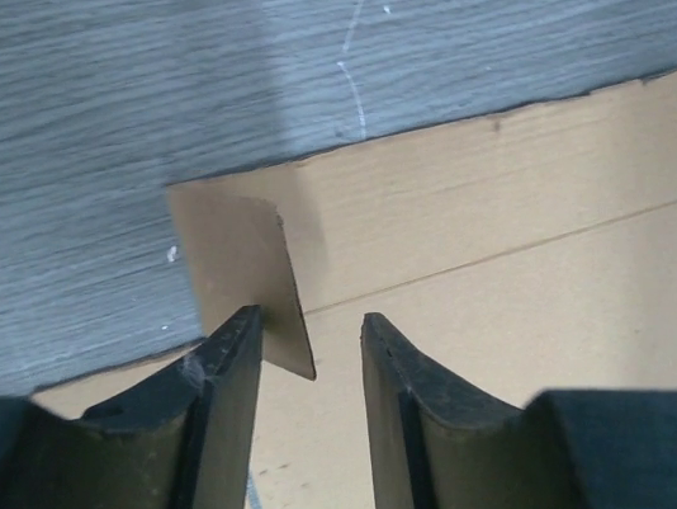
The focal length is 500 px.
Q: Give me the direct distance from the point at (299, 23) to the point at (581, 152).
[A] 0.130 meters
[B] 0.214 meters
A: [A]
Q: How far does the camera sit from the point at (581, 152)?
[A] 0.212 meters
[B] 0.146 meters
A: [A]
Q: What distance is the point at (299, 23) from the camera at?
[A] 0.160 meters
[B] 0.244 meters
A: [A]
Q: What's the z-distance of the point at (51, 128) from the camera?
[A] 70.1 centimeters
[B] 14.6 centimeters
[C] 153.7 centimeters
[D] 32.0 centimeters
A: [B]
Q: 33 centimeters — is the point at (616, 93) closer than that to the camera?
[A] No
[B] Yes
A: [B]
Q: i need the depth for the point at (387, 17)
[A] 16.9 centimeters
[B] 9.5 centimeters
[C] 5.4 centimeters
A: [A]
